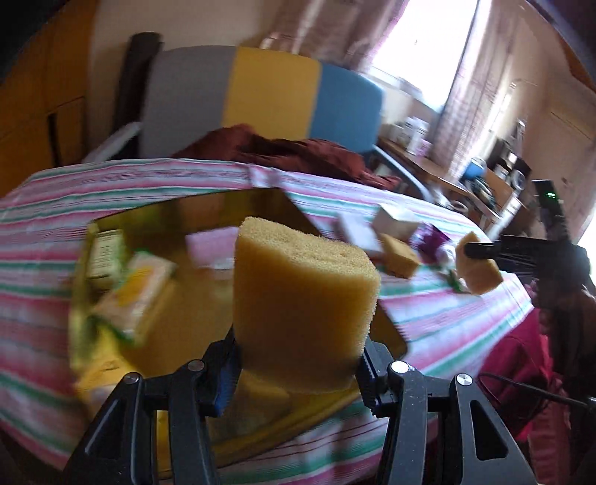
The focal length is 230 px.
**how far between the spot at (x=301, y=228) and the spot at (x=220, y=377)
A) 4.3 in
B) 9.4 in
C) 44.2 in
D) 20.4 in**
B)

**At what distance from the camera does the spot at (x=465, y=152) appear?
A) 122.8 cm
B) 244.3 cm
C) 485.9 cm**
A)

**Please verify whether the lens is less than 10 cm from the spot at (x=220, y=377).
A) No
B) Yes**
B)

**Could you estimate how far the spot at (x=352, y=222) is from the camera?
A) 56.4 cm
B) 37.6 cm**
B)

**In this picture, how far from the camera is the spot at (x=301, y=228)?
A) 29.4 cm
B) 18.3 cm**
A)

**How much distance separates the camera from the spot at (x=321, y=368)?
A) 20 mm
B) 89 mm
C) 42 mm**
B)

